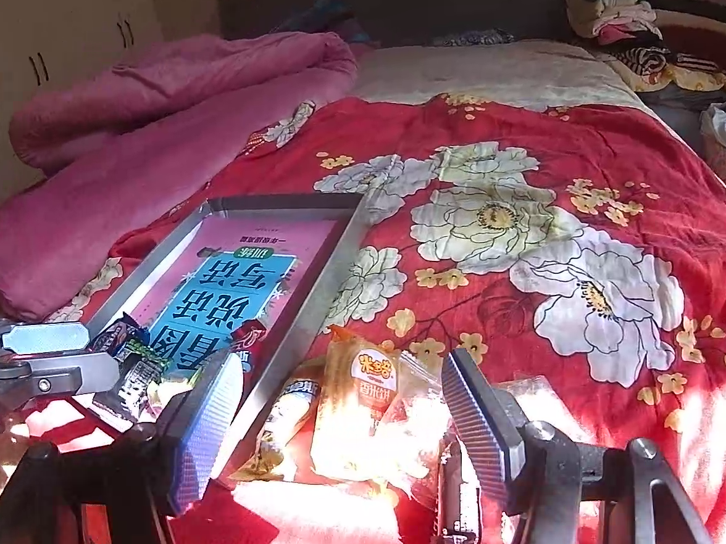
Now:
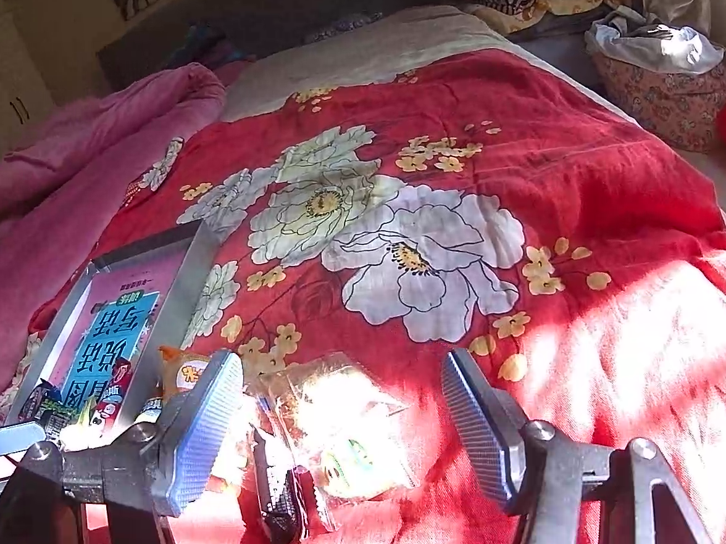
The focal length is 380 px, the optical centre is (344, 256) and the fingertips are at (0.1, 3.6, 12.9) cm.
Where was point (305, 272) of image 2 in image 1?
[491, 284]
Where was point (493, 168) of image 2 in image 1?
[658, 233]
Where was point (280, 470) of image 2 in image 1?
[471, 487]
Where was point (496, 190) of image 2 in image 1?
[671, 257]
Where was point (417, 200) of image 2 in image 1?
[601, 244]
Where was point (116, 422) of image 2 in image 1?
[251, 396]
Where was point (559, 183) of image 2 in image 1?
[719, 267]
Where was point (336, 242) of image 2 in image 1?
[524, 263]
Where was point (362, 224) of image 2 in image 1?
[551, 252]
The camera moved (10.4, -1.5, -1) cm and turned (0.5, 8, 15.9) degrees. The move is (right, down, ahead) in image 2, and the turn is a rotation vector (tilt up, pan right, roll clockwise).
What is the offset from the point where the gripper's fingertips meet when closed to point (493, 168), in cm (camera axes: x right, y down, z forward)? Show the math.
In image 1: (658, 233)
Lens distortion: too large to triangulate
Depth by eye ≈ 30.8 cm
Right of the camera ≈ 13.1 cm
Down from the camera ≈ -7.8 cm
Offset = (right, down, depth) − fingertips = (13.1, -7.8, 30.8) − (0.1, 3.6, 12.9) = (13.0, -11.4, 17.9) cm
Between the fingers? no
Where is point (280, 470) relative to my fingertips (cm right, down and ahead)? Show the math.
In image 1: (471, 487)
Lens distortion: too large to triangulate
Depth by eye ≈ 17.3 cm
Right of the camera ≈ -3.3 cm
Down from the camera ≈ 11.2 cm
Offset = (right, down, depth) − fingertips = (-3.3, 11.2, 17.3) − (0.1, 3.6, 12.9) = (-3.4, 7.6, 4.4) cm
Between the fingers? no
